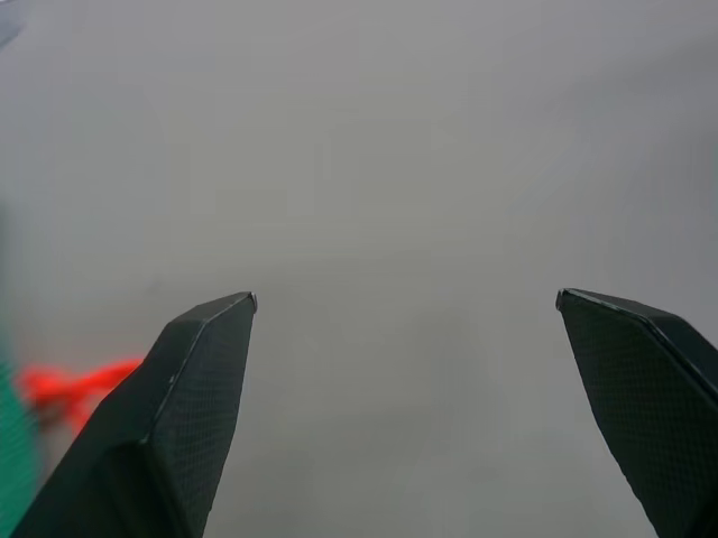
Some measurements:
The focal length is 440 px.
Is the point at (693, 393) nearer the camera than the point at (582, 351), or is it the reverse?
The point at (693, 393).
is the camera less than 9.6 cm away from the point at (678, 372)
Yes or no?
Yes.
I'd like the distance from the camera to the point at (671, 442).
6.4 cm.
